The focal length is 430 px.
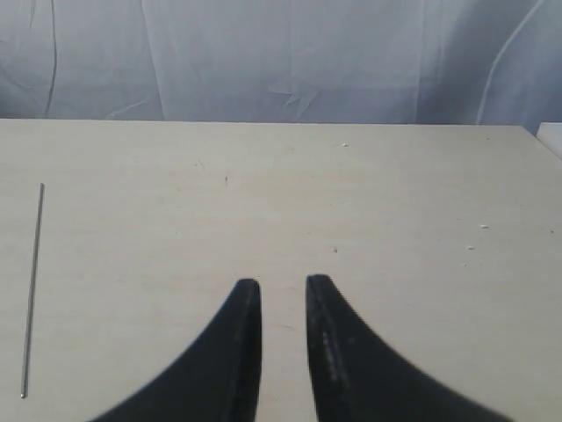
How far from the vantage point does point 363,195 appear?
1.746 feet

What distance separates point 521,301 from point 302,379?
0.213m

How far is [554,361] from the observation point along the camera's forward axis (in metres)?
0.333

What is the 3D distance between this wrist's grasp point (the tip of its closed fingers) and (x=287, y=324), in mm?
250

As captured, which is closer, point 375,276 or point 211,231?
point 375,276

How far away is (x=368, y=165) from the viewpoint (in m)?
0.600

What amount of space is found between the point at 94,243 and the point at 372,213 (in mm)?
304

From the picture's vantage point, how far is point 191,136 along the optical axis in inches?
26.55

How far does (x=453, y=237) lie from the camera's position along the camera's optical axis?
18.21 inches

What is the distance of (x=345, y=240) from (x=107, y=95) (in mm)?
620

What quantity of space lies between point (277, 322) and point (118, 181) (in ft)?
0.996

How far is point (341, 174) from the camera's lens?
577 millimetres

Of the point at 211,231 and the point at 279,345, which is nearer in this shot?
the point at 279,345

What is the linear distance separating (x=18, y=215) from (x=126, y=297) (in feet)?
0.647

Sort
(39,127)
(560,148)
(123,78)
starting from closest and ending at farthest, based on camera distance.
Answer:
1. (560,148)
2. (39,127)
3. (123,78)

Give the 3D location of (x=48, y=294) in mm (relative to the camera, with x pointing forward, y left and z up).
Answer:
(385, 204, -89)

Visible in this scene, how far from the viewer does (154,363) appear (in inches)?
12.88

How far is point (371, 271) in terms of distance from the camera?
1.367 ft

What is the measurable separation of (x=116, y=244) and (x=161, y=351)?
14.9cm

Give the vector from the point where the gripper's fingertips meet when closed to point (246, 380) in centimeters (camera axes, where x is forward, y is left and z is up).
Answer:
(-4.0, 0.8, -0.1)

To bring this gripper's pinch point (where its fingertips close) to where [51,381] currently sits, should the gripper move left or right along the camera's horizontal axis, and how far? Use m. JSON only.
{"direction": "left", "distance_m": 0.166}

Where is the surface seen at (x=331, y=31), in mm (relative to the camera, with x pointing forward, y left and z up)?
(765, -91, 285)

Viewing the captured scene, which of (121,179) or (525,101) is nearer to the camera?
(121,179)

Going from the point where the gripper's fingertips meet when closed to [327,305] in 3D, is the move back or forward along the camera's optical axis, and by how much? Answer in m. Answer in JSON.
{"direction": "back", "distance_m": 0.024}

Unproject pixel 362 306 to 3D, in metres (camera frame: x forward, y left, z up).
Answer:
(0.377, -0.072, -0.098)

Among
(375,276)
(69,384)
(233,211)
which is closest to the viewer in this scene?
(69,384)

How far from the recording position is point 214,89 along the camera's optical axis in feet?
2.730
